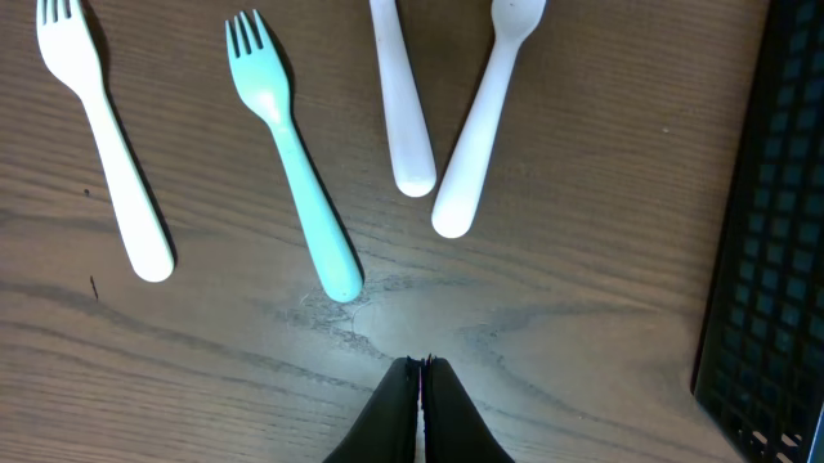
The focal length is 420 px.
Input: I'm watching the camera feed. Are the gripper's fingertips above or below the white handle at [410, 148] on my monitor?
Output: below
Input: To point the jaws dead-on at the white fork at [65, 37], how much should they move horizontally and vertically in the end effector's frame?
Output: 17.4 cm left; 6.8 cm up
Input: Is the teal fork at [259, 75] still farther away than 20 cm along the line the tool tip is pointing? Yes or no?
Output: no
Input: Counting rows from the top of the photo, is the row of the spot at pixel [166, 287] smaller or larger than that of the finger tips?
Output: smaller
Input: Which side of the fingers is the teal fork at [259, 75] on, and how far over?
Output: 7.7 cm left
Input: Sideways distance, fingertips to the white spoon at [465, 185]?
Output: 2.7 cm right
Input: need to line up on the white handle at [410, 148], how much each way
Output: 0.2 cm left; 1.6 cm up
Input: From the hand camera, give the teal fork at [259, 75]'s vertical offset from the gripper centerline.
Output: 5.1 cm up
